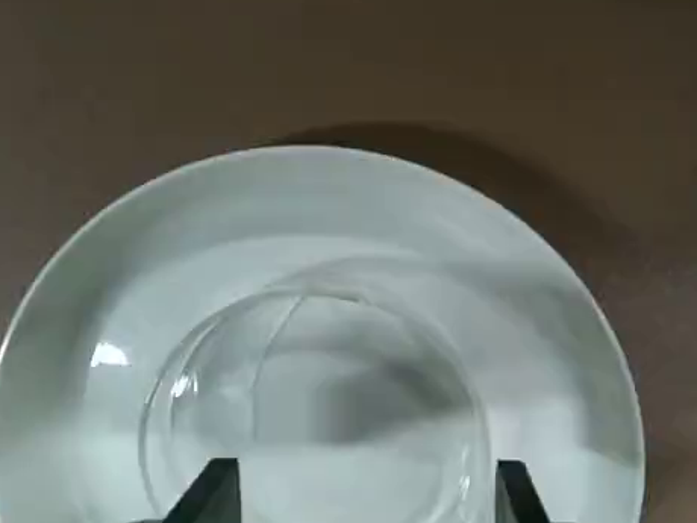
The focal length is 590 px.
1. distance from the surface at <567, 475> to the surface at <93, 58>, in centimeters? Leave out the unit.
18.3
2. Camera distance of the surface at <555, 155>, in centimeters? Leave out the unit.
16.4
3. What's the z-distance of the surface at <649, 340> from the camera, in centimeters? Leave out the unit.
16.7
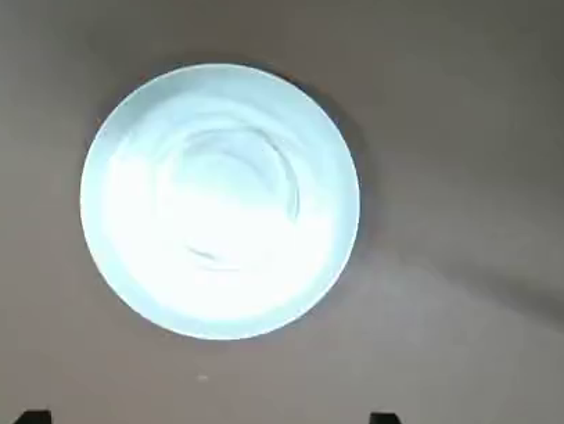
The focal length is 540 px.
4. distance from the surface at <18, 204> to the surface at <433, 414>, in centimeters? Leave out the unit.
34.4
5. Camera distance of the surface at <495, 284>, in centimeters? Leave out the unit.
39.1
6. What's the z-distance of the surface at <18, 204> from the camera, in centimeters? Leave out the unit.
36.7
